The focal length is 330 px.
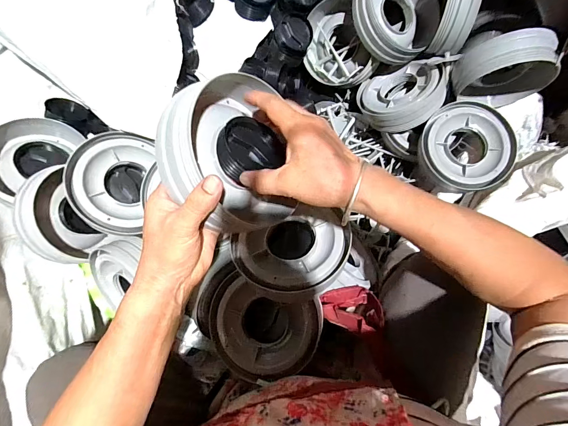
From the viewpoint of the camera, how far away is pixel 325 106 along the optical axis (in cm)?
65.6

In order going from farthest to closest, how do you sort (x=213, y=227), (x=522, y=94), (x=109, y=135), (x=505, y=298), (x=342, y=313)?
(x=522, y=94), (x=109, y=135), (x=342, y=313), (x=213, y=227), (x=505, y=298)

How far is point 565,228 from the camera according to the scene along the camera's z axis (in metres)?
0.650

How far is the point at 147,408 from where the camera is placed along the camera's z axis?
31.9cm

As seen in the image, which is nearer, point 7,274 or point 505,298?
point 505,298

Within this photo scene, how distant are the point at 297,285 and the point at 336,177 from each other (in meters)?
0.174

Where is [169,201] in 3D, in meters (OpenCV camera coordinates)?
(-0.104, -0.010, 0.306)

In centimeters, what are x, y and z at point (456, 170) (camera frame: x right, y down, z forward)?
(31.2, -7.7, 56.7)

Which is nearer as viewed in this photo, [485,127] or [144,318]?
[144,318]

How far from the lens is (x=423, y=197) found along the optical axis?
27.4 centimetres

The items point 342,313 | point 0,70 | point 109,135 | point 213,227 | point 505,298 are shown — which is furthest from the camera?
point 0,70

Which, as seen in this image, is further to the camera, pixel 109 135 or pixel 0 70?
pixel 0 70

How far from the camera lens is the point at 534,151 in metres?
0.622

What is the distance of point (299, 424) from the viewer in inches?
10.00

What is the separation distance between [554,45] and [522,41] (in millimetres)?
53

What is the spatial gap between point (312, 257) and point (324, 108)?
36.4 centimetres

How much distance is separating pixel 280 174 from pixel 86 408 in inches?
9.97

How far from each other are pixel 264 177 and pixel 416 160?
1.472 feet

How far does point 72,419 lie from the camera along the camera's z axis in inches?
10.98

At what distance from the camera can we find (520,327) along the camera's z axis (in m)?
0.257

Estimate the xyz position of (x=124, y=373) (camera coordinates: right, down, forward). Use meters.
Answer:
(-0.138, 0.139, 0.293)

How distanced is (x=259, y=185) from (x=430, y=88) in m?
0.438

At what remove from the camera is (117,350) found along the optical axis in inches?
11.38
